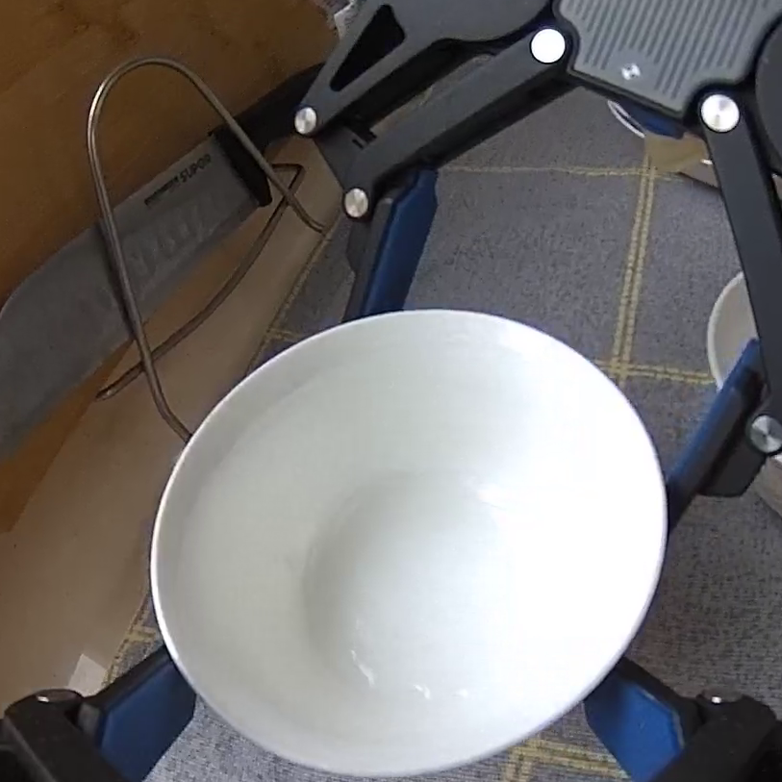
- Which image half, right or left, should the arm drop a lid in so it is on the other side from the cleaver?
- right
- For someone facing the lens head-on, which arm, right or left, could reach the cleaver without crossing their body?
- right
